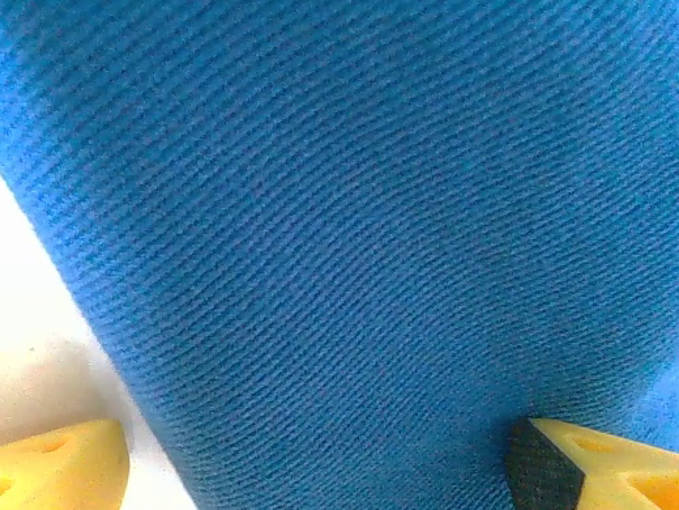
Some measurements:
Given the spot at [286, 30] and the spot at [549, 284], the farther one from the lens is the spot at [549, 284].
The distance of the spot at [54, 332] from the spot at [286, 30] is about 6 centimetres.
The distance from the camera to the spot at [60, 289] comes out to 8 centimetres.
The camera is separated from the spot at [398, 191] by 7 centimetres.
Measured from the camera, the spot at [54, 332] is 8 centimetres away.
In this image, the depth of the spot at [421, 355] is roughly 8 centimetres.
